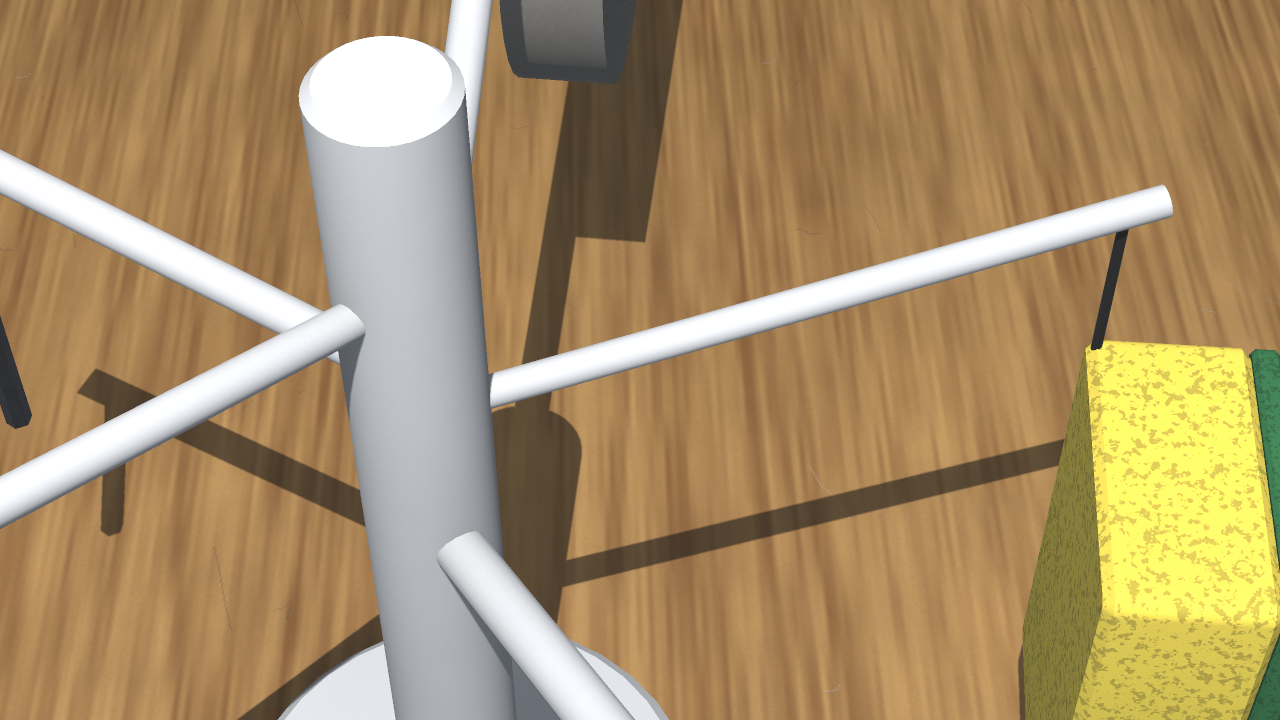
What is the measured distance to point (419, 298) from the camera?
0.38 m

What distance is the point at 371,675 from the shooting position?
0.56 m

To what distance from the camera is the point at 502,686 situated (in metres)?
0.48

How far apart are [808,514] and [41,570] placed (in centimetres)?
21.2

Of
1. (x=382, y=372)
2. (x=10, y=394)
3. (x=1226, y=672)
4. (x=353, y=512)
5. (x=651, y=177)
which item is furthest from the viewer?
(x=651, y=177)

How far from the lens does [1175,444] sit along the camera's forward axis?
0.44 metres

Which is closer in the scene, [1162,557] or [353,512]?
[1162,557]

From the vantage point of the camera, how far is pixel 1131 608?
41.5 centimetres

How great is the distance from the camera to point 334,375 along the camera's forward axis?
64.8 centimetres

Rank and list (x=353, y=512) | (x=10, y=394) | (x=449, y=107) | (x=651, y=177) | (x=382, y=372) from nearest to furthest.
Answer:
1. (x=449, y=107)
2. (x=382, y=372)
3. (x=10, y=394)
4. (x=353, y=512)
5. (x=651, y=177)

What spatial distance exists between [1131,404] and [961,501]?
0.17m

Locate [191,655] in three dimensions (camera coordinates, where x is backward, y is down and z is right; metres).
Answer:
(-0.582, 0.078, -0.119)

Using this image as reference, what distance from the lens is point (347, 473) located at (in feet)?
2.05

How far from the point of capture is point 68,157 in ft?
2.33

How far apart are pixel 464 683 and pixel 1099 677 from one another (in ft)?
0.44

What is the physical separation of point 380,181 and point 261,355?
1.51 inches

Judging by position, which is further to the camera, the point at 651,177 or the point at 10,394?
the point at 651,177

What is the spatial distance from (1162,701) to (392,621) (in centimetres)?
15.8

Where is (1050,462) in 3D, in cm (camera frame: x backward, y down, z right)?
(-62.5, 2.9, 11.7)

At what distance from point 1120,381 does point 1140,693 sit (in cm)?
6.4

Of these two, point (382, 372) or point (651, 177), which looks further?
point (651, 177)

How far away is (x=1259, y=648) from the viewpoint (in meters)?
0.42

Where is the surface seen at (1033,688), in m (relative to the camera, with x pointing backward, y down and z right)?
(-0.511, 0.076, 0.091)
